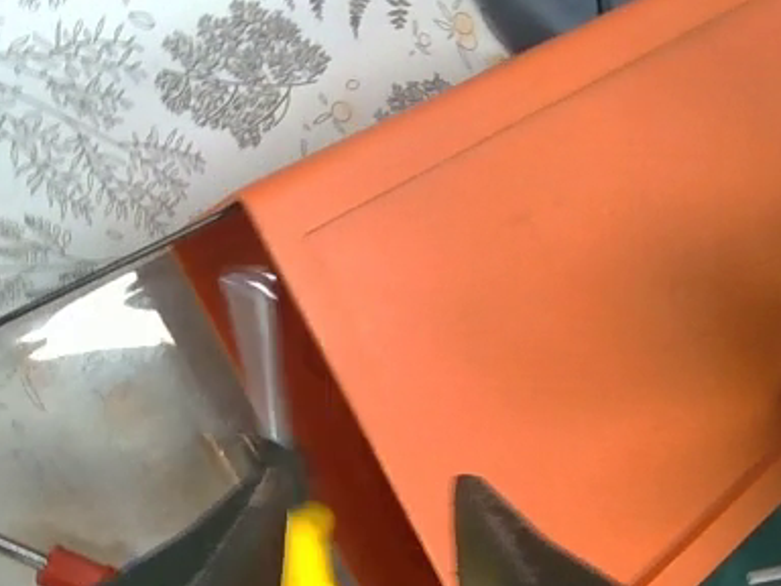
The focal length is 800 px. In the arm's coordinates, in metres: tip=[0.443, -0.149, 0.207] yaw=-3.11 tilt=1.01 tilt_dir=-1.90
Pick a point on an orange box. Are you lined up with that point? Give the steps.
Orange box: at (564, 279)
Going straight down, the gripper lands at: (142, 454)
Error right in the picture ≈ 0.078 m
Error up in the picture ≈ 0.052 m
Picture right, in the arm's axes = (cos(yaw), sin(yaw)) = (cos(-3.11), sin(-3.11)) = (-1.000, -0.032)
Picture up, in the arm's axes = (-sin(yaw), cos(yaw)) = (0.032, -1.000)
Move = error right * picture right + error up * picture up = 0.078 * (-1.000, -0.032) + 0.052 * (0.032, -1.000) = (-0.076, -0.054) m
New position = tip + move = (0.443, -0.149) + (-0.076, -0.054) = (0.367, -0.203) m
Length of the move = sqrt((-0.076)^2 + (-0.054)^2) = 0.093 m
Lined up (within 0.02 m)? 0.093 >= 0.02, so no
